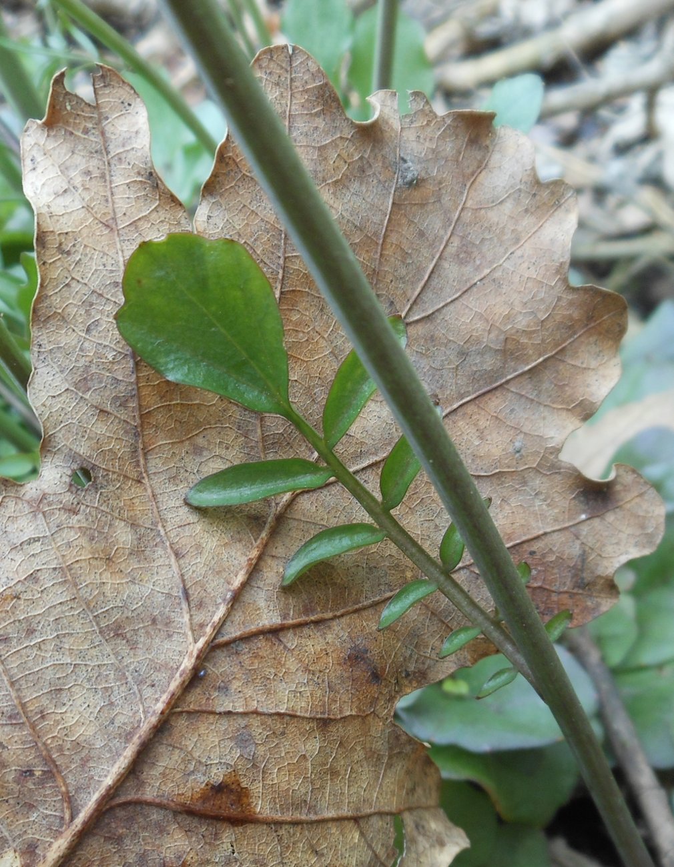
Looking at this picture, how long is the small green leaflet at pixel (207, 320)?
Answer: around 0.8 in
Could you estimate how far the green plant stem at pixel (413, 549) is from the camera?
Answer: around 4.3 in
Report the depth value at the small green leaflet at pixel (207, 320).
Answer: around 4.0 in
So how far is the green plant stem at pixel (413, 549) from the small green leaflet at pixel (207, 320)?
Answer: around 1.2 in
